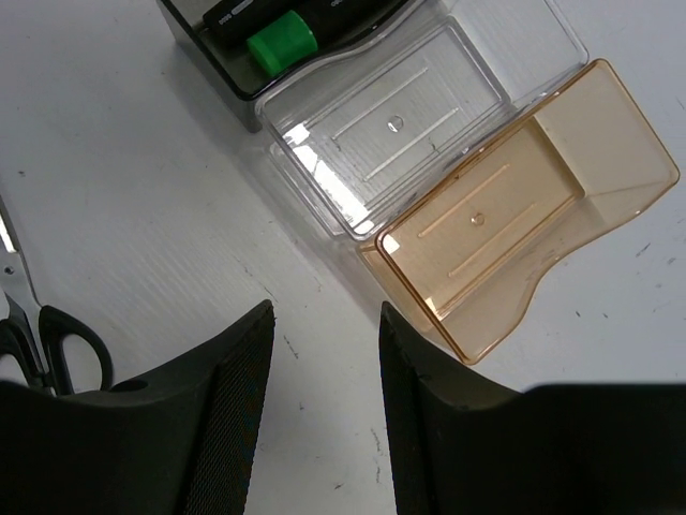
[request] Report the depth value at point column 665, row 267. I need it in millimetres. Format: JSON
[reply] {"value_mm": 298}
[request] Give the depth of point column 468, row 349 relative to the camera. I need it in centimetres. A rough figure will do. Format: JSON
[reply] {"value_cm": 22}
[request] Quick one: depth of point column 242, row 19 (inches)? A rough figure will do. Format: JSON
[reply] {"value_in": 9}
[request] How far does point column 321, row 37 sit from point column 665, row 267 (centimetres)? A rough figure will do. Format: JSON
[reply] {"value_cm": 28}
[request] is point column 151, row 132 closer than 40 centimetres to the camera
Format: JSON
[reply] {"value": true}
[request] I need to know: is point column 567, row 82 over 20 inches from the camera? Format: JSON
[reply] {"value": false}
